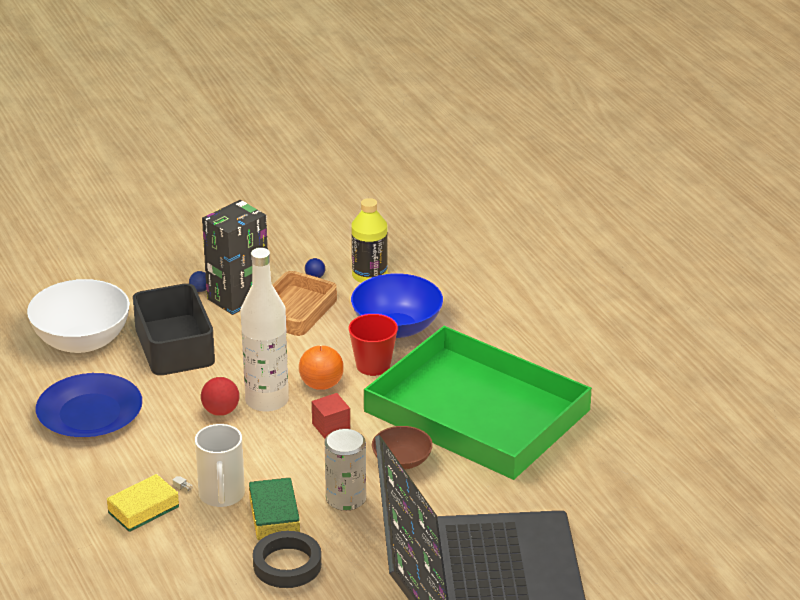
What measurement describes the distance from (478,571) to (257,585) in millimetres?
342

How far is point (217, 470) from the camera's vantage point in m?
3.208

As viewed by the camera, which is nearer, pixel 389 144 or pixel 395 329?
pixel 395 329

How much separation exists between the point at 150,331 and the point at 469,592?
0.900 meters

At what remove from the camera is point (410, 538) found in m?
3.036

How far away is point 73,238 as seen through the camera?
3.943 metres

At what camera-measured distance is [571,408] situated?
134.84 inches

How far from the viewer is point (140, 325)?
361.3 centimetres

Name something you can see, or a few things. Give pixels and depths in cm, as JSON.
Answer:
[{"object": "plate", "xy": [89, 404], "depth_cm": 349.6}, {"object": "cup", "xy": [373, 343], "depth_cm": 351.8}]

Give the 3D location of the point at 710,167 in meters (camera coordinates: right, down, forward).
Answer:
(0.640, -0.273, 4.171)

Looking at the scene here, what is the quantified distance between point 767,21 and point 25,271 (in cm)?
189.5

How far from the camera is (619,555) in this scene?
10.438 feet

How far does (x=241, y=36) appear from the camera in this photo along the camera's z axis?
4.657 m

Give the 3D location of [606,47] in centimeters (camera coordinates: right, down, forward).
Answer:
(47.1, -57.6, 461.4)

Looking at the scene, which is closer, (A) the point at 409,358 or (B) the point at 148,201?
(A) the point at 409,358

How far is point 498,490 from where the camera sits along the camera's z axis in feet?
10.868

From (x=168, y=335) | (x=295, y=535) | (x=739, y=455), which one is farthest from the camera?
(x=168, y=335)

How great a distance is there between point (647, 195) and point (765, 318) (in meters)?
0.467
